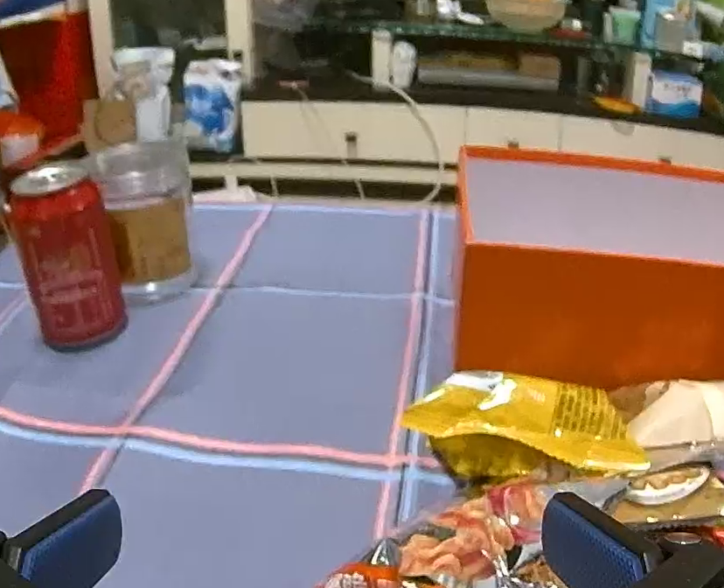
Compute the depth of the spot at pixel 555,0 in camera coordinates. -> about 155.0 cm
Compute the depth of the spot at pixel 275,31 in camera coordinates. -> about 176.7 cm
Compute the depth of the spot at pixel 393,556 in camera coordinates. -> about 20.4 cm
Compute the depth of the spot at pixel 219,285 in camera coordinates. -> about 50.2 cm
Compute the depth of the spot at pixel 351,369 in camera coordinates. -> about 40.4 cm
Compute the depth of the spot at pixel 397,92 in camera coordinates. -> about 165.1 cm
